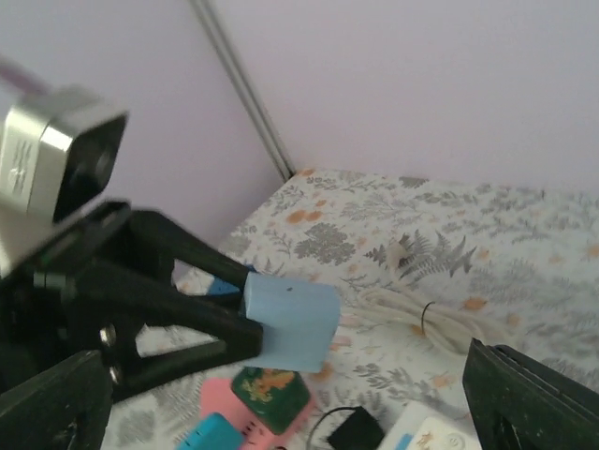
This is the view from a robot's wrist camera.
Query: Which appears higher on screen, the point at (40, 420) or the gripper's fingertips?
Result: the gripper's fingertips
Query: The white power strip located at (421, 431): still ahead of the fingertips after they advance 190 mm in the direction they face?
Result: no
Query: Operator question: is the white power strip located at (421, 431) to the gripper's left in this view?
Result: no
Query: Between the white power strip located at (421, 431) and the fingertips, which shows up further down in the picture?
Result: the white power strip located at (421, 431)
